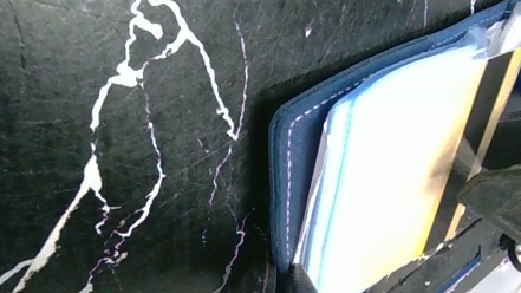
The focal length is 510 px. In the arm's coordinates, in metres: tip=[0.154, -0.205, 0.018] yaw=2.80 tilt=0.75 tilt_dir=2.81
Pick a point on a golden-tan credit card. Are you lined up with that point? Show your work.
Golden-tan credit card: at (479, 130)
Where the gripper would land, going straight down: (267, 256)
Error right in the image ~ 0.083 m
Error up in the image ~ 0.009 m
Image right, in the arm's axes = (cos(yaw), sin(yaw)) = (cos(2.80), sin(2.80)) = (-0.942, 0.335)
Image up, in the arm's axes = (-sin(yaw), cos(yaw)) = (-0.335, -0.942)
Move = error right * image right + error up * image up = 0.083 * (-0.942, 0.335) + 0.009 * (-0.335, -0.942) = (-0.081, 0.019) m
Goal = tip + move = (0.154, -0.205) + (-0.081, 0.019) = (0.073, -0.186) m
Distance to move = sqrt((-0.081)**2 + 0.019**2) = 0.083 m
Lined up (within 0.02 m)? 0.083 >= 0.02, so no
